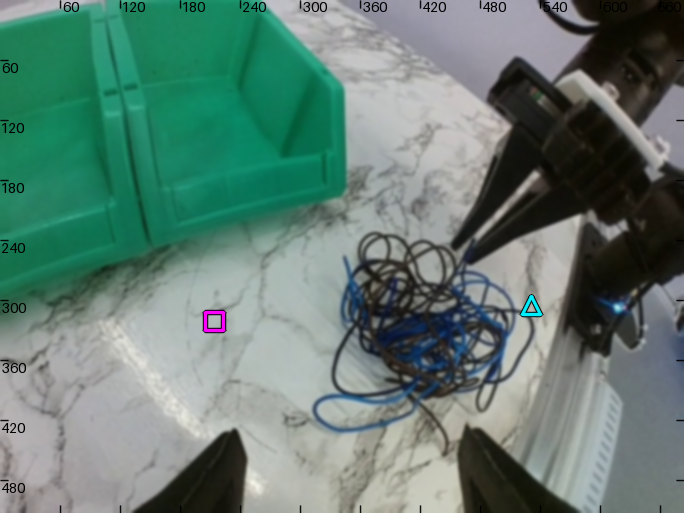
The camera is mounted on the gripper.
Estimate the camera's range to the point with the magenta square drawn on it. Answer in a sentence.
The estimated depth of the point with the magenta square drawn on it from the camera is 0.178 meters.

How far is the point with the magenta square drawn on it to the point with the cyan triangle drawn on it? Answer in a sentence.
The point with the magenta square drawn on it and the point with the cyan triangle drawn on it are 0.248 meters apart.

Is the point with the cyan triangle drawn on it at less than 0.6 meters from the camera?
yep

